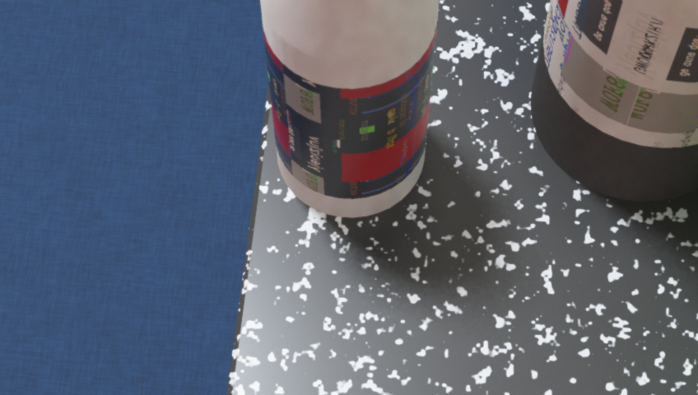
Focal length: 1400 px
Input: Are the camera and point (245, 14) less than 100 cm apart? Return a boolean.
Output: False
Input: the depth at point (672, 133)?
Output: 44.9 cm.
Input: how far point (167, 321) from point (537, 23)
Output: 88.2 cm.
Input: I'd like the distance from the camera to point (278, 248).
Output: 48.6 cm.
Input: Is point (425, 68) further away from the camera than point (537, 23)? Return a boolean.
Output: False
